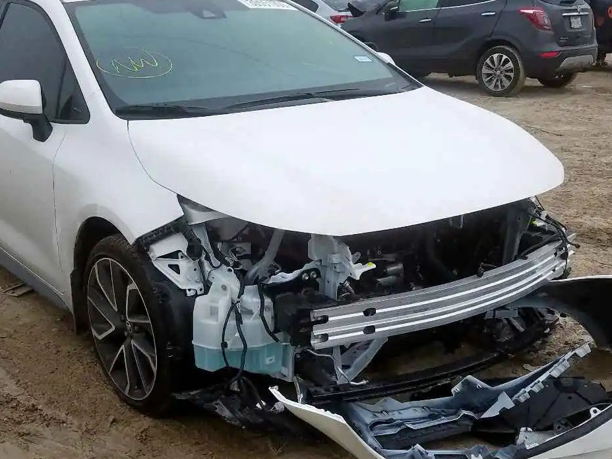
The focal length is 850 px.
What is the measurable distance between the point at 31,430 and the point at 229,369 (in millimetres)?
921

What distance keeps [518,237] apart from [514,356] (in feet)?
1.98

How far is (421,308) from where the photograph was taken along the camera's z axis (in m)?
3.01

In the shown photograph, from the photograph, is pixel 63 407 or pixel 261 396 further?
pixel 63 407

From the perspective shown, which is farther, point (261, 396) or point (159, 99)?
point (159, 99)

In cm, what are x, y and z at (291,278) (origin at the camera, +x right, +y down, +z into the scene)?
(-5, 17, 296)

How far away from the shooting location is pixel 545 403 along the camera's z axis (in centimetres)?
317

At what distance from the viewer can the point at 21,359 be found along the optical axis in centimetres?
410

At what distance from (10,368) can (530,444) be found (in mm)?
2452

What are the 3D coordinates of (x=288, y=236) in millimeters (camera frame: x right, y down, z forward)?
(-65, 27, 3145)

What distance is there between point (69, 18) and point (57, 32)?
0.32 feet

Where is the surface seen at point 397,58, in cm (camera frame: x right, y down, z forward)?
(142, -263, 1328)

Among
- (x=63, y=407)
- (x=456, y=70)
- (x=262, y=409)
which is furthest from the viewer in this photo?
(x=456, y=70)

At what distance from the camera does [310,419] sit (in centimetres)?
276

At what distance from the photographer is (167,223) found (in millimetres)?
3111

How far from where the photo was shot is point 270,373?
3.01m

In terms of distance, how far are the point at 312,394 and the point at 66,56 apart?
6.43ft

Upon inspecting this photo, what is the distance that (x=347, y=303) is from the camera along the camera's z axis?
9.56ft

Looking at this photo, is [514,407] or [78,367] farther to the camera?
[78,367]

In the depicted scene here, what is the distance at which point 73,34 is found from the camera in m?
3.90

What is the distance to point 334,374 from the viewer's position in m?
3.05

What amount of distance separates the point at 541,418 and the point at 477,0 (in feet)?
34.1

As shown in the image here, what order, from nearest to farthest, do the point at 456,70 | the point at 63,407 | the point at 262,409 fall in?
the point at 262,409 < the point at 63,407 < the point at 456,70
